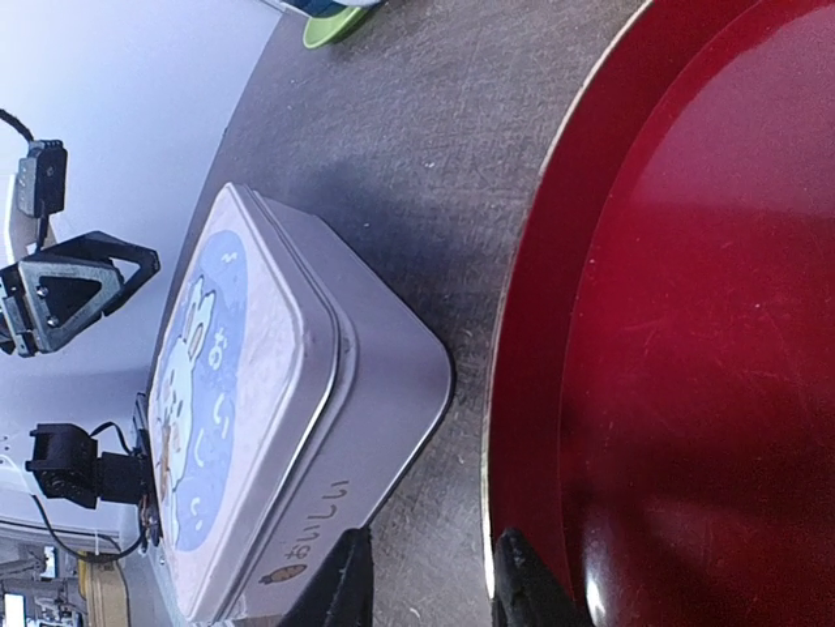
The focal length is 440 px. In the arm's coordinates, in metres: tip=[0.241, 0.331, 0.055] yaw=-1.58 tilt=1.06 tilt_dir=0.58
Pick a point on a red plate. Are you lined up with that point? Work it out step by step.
Red plate: pixel (662, 453)
Going straight down, the gripper lands at: (528, 530)
Offset right in the picture: about 0.042 m
Offset up in the picture: about 0.018 m
Picture right, in the arm's axes = (cos(yaw), sin(yaw)) = (cos(-1.58), sin(-1.58)) = (-0.009, -1.000)
Picture up, in the arm's axes = (-sin(yaw), cos(yaw)) = (1.000, -0.009)
Move = offset right * picture right + offset up * picture up = 0.042 * (-0.009, -1.000) + 0.018 * (1.000, -0.009) = (0.018, -0.042) m
Goal = tip + move = (0.241, 0.331) + (0.018, -0.042) = (0.259, 0.289) m
Length of the move = sqrt(0.018^2 + (-0.042)^2) = 0.046 m
Lined up (within 0.02 m)? 0.046 >= 0.02, so no
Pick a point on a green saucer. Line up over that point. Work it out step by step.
Green saucer: pixel (322, 32)
Going straight down, the gripper lands at: (528, 530)
Offset right in the picture: about -0.144 m
Offset up in the picture: about 0.388 m
Picture right, in the arm's axes = (cos(yaw), sin(yaw)) = (cos(-1.58), sin(-1.58)) = (-0.009, -1.000)
Picture up, in the arm's axes = (-sin(yaw), cos(yaw)) = (1.000, -0.009)
Move = offset right * picture right + offset up * picture up = -0.144 * (-0.009, -1.000) + 0.388 * (1.000, -0.009) = (0.389, 0.141) m
Goal = tip + move = (0.241, 0.331) + (0.389, 0.141) = (0.630, 0.472) m
Length of the move = sqrt(0.389^2 + 0.141^2) = 0.414 m
Lined up to begin with (within 0.02 m)? 0.414 >= 0.02, so no
